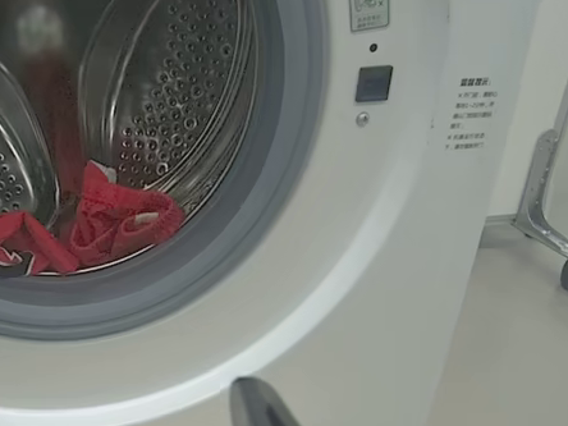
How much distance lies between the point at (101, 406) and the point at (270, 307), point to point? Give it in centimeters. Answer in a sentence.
The point at (101, 406) and the point at (270, 307) are 14.4 centimeters apart.
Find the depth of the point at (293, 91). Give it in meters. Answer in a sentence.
The distance from the camera to the point at (293, 91) is 0.386 meters.
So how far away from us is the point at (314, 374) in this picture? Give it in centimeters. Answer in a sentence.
Relative to the camera, the point at (314, 374) sits at a depth of 46.6 centimeters.
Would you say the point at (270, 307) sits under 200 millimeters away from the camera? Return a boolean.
false
